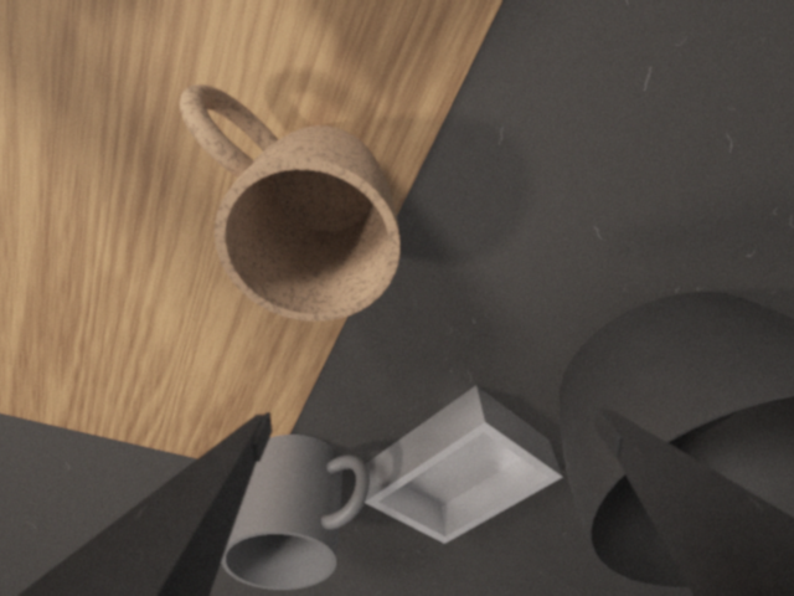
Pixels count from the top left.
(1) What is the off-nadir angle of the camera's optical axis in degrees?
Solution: 34
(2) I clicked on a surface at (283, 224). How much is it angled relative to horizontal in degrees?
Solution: 81
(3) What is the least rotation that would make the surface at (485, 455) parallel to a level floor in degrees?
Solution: 0
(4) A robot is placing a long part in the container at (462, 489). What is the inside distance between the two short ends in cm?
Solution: 11.0
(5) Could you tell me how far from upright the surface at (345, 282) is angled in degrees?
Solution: 3
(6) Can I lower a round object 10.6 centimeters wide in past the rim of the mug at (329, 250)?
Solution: no
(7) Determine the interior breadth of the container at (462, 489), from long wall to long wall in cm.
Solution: 7.9
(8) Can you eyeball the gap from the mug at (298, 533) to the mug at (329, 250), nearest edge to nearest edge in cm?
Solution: 16.6
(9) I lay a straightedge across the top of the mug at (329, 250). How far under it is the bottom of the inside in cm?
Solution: 7.3
